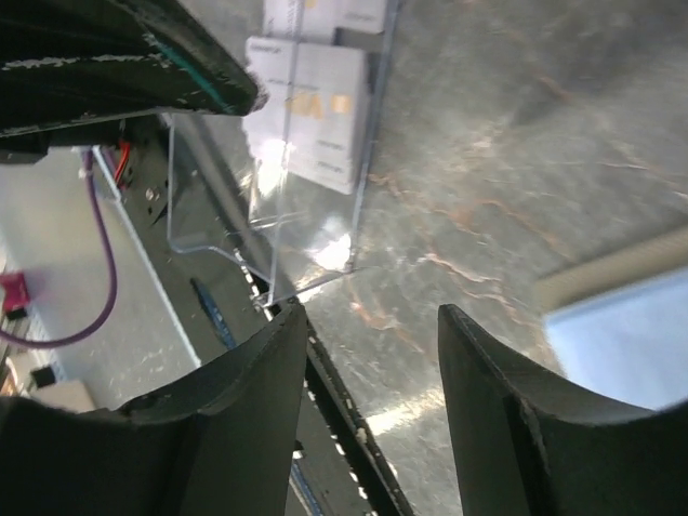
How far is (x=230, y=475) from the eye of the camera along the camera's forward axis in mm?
72

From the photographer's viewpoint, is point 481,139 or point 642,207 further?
point 481,139

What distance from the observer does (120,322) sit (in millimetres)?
510

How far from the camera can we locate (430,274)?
247mm

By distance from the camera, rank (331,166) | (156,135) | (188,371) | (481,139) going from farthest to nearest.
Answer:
(188,371), (156,135), (331,166), (481,139)

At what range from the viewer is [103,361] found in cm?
56.4

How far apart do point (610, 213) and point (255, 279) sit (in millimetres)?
241

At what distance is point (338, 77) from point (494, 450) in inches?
8.12

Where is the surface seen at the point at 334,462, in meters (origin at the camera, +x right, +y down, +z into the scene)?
(-0.006, 0.146, 0.333)

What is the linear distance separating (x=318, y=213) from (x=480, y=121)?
0.118 metres

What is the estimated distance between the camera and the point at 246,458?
0.260 feet

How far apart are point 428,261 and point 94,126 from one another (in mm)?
290

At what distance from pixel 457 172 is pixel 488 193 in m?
0.019

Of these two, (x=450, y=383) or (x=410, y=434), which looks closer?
(x=450, y=383)

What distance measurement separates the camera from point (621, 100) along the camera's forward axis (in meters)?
0.172

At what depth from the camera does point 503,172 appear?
8.23 inches

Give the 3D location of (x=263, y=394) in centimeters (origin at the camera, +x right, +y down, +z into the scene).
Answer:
(-1.5, 2.6, 9.1)

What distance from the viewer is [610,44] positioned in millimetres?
171

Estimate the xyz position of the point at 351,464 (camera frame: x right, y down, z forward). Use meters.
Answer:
(0.005, 0.144, 0.324)

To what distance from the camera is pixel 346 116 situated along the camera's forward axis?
0.240 metres

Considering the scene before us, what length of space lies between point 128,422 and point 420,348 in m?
0.230

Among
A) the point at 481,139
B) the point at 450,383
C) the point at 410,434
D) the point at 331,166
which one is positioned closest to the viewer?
the point at 450,383
